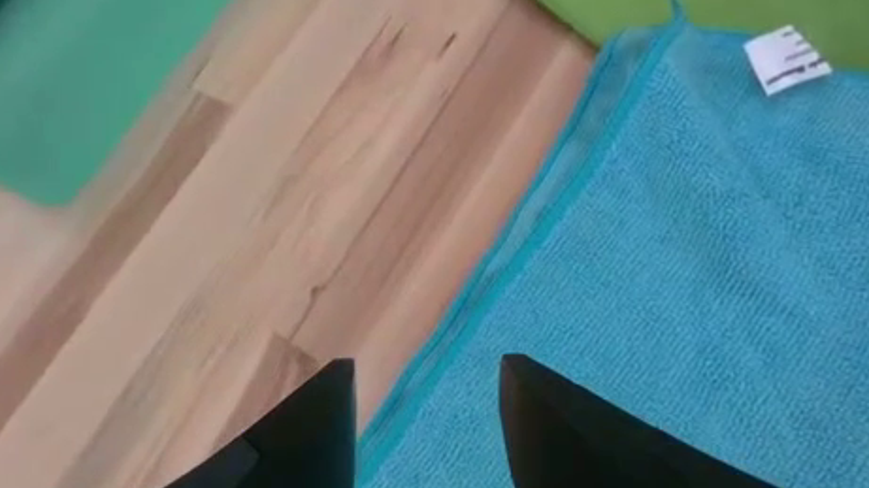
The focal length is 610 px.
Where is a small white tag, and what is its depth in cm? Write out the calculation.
Pixel: (787, 61)
Edges: (778, 31), (797, 84)
Size in pixels = √((797 − 778)² + (84 − 31)²) = 56 px
True size ≈ 2.1 cm
Distance from the camera = focal length × true size / size in pixels = 610 × 2.1 / 56 = 22.9 cm
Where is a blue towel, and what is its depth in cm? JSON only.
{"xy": [721, 272], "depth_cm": 20.8}
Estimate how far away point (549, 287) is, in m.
0.22
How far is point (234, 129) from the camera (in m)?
0.30
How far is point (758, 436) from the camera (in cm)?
18.6
